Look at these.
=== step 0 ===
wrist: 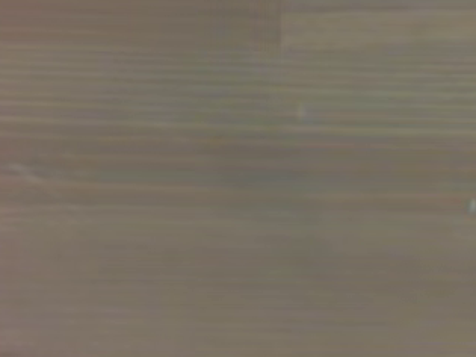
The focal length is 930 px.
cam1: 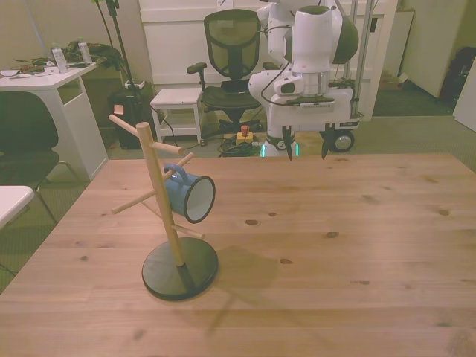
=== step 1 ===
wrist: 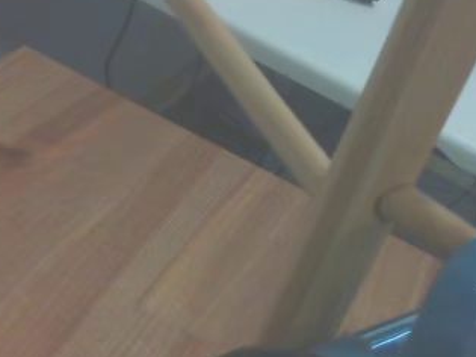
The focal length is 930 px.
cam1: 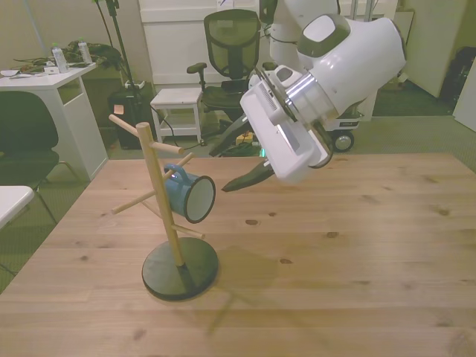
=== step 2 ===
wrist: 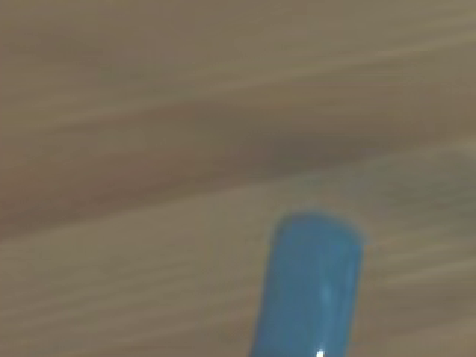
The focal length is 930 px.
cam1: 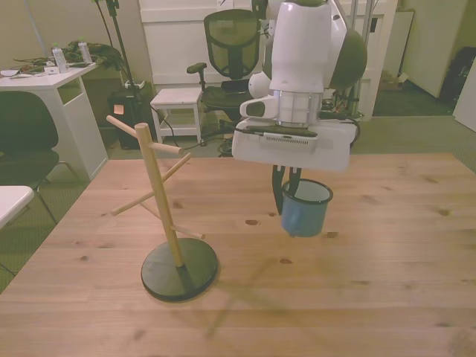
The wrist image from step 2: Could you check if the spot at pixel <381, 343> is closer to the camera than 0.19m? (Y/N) N.
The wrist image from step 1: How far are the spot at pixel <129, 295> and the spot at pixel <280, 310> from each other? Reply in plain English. Somewhere around 0.266m.
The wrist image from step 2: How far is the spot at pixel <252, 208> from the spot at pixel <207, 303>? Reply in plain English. roughly 0.033m
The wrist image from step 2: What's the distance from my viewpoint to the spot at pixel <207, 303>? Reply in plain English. 0.280m, roughly.
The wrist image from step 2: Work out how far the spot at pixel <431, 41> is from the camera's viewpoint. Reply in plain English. It's about 0.307m away.
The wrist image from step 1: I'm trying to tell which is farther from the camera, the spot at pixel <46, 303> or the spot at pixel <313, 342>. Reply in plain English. The spot at pixel <46, 303>, I'd say.
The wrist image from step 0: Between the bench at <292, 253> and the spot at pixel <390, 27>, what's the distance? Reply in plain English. Roughly 0.068m.
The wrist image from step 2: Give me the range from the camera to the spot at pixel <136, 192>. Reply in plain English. Close to 0.292m.
